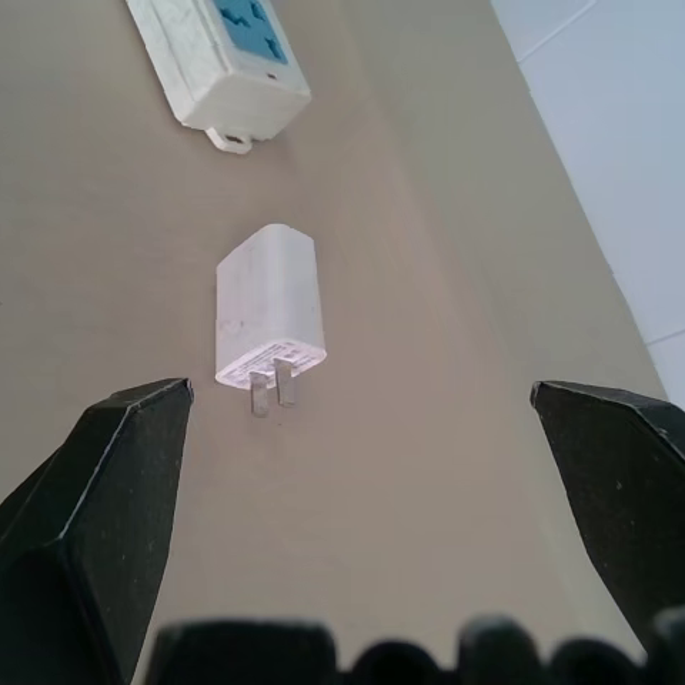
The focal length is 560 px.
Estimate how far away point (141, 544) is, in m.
0.075
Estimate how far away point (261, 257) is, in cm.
19.4
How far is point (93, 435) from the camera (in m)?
0.070
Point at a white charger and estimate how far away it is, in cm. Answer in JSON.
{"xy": [269, 306], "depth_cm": 18.5}
